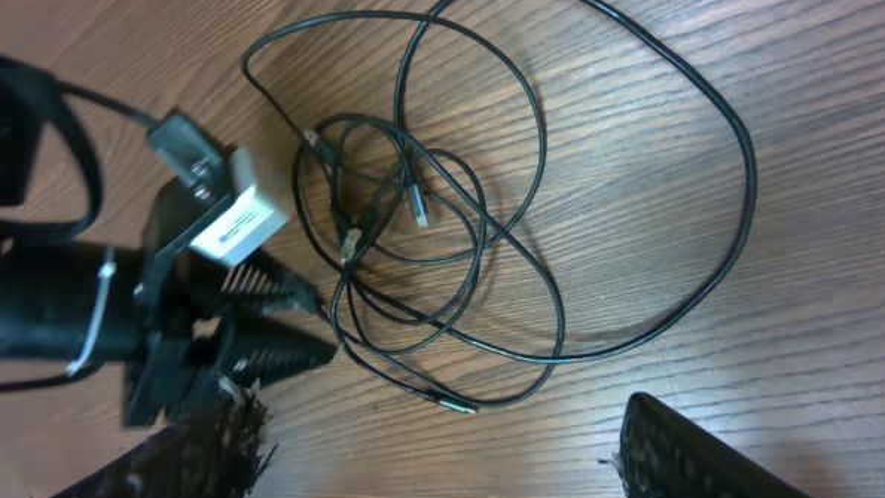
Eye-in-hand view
Query: How far do I shift left or right to line up with the white plug @ (232, 223)? (Unit: millimeters)
Result: My estimate is 95 millimetres to the left.
Query: how far till the fingertips are even with the white plug @ (232, 223)
(Unit: millimeters)
Result: 122 millimetres forward.
